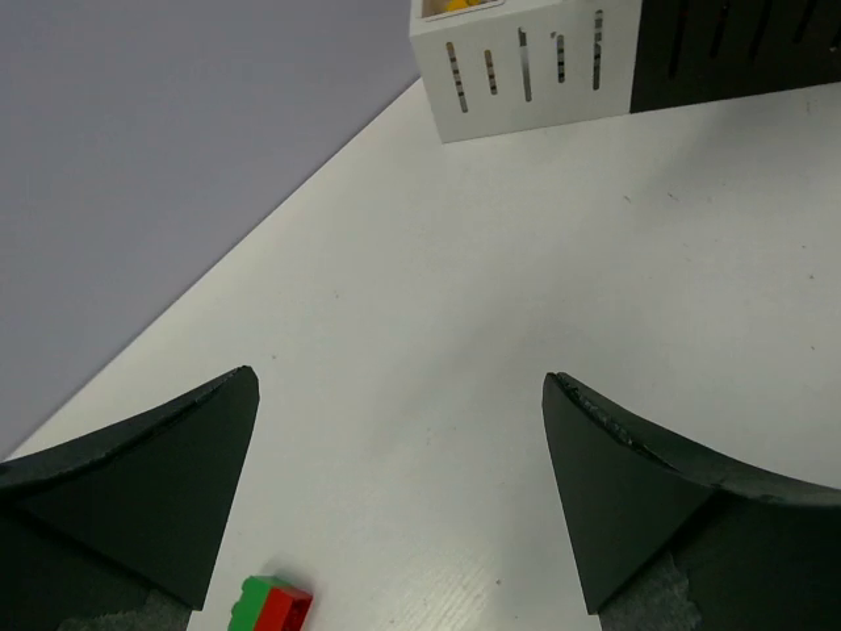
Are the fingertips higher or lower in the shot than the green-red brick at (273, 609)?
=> In the shot, the fingertips appear higher than the green-red brick at (273, 609).
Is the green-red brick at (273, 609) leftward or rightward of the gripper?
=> Confirmed: left.
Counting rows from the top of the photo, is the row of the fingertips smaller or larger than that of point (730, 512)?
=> The row number is smaller for the fingertips.
